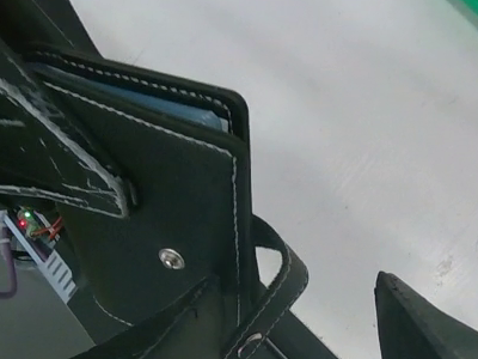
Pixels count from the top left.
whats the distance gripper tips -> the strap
about 0.3cm

